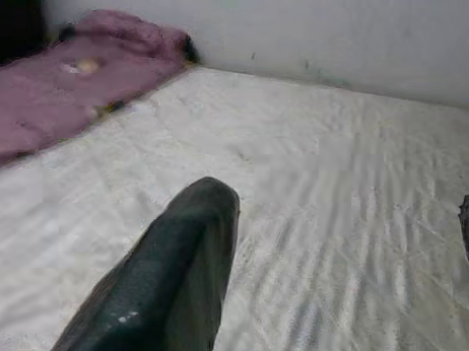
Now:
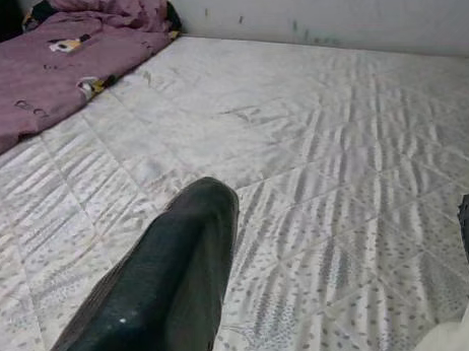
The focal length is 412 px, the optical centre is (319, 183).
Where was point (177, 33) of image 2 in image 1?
[191, 64]
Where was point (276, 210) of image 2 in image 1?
[257, 257]
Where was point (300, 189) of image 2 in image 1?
[285, 237]
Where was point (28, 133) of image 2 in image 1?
[27, 152]
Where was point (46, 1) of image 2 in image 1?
[71, 25]
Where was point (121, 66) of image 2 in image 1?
[130, 92]
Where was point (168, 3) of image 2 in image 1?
[186, 35]
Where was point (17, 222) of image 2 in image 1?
out of view
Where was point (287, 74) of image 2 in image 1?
[293, 113]
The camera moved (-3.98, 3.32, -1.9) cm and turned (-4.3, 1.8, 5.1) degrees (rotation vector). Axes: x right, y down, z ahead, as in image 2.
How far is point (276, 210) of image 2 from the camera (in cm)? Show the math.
Match in image 1: (257, 257)
Lens distortion: small
With the camera's turn undone = (257, 257) rotated by (4.3, -1.8, -5.1) degrees = (250, 232)
Shift in x = 250 − 276 = -26 px
Pixels from centre = 250 − 319 = -69 px
Depth = (focal length × move right − pixels from centre × move ahead) / shift = (412 × (-3.98) − (-69) × (-1.9)) / (-26) = (-1639.76 − 131.1) / (-26) = -1770.86 / (-26) = 68.1 cm
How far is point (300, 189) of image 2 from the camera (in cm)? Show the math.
Match in image 1: (285, 237)
Lens distortion: small
With the camera's turn undone = (285, 237) rotated by (4.3, -1.8, -5.1) degrees = (276, 209)
Shift in x = 276 − 300 = -24 px
Pixels from centre = 276 − 319 = -43 px
Depth = (focal length × move right − pixels from centre × move ahead) / shift = (412 × (-3.98) − (-43) × (-1.9)) / (-24) = (-1639.76 − 81.7) / (-24) = -1721.46 / (-24) = 71.7 cm
